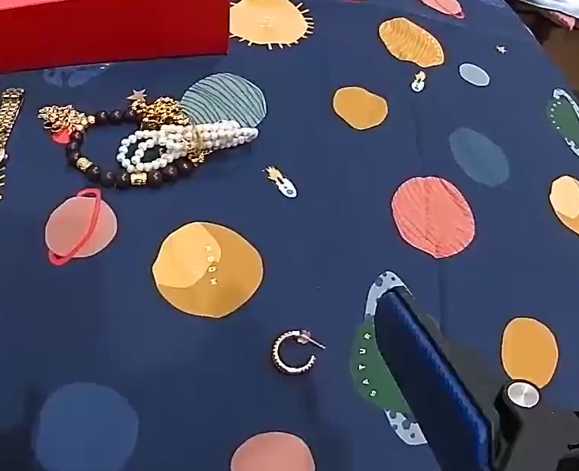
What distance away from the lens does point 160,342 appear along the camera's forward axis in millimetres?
184

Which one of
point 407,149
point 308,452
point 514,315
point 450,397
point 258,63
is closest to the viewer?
point 450,397

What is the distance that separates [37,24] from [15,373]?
0.20 m

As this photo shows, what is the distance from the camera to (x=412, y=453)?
0.17m

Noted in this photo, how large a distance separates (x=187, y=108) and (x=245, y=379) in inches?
6.19

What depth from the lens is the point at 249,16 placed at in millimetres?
316

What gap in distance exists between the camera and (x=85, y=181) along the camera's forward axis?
0.22 metres

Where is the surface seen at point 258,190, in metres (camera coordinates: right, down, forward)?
(-0.015, -0.022, 0.232)

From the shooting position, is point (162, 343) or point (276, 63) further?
point (276, 63)

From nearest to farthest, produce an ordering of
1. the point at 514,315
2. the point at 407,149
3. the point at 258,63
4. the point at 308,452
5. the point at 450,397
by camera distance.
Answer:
the point at 450,397 < the point at 308,452 < the point at 514,315 < the point at 407,149 < the point at 258,63

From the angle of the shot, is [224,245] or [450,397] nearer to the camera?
[450,397]

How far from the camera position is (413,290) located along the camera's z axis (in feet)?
0.70

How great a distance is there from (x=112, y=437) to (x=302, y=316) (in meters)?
0.09

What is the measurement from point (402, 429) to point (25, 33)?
0.29m

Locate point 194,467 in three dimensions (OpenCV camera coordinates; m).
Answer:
(-0.031, 0.088, 0.160)

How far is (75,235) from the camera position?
0.672 ft

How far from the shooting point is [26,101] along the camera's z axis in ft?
0.81

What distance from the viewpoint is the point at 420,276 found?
8.54 inches

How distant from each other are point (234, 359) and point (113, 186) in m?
0.11

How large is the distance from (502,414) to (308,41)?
28.3 centimetres

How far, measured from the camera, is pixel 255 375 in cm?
18.3

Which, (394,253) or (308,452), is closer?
(308,452)

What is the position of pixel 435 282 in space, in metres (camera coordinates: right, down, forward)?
(0.069, 0.023, 0.216)
